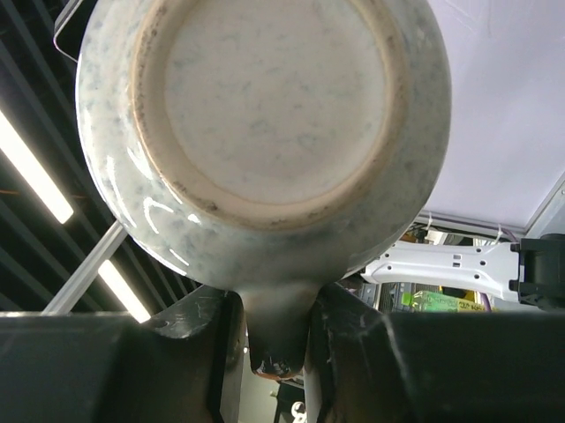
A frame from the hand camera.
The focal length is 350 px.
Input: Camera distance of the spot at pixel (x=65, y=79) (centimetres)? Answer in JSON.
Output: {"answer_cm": 182.4}
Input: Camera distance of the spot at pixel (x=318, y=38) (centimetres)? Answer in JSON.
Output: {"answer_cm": 6.1}
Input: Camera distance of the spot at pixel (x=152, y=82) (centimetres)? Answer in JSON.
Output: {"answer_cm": 6.2}
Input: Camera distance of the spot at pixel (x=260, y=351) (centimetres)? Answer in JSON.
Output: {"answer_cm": 10.2}
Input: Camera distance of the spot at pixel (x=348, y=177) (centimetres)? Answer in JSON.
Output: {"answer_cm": 6.5}
